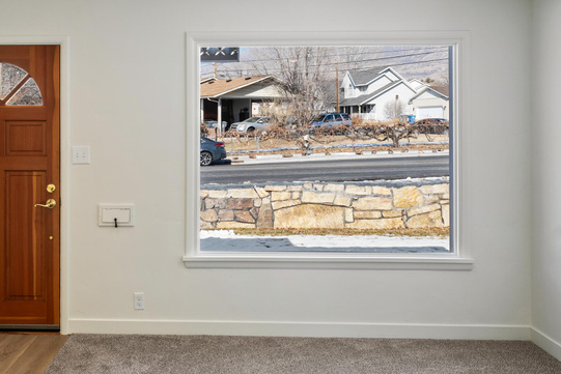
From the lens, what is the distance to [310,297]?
13.3 feet

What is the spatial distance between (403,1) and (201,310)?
2.50 meters

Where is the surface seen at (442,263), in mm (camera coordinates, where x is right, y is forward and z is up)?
(1059, 4092, -496)

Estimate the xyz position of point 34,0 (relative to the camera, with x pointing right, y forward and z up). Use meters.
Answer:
(-1.67, 3.64, 1.27)

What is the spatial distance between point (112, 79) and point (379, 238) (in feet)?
7.03

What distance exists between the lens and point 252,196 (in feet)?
13.3

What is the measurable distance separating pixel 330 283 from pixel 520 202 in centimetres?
137

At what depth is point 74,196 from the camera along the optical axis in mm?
3825

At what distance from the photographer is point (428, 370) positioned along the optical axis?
3.62 meters

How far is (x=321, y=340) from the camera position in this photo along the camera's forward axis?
4.03 meters

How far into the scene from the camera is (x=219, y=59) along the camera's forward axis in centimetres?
388

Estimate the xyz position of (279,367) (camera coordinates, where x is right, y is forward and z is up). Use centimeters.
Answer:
(-2, 356, -106)

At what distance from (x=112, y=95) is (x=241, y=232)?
1.30m

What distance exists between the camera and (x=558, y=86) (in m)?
3.69

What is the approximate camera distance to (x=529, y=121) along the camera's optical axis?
13.3 feet

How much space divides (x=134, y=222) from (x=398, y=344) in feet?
6.29

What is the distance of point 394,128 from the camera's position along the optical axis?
13.4ft

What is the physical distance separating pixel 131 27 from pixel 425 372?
2.82 metres
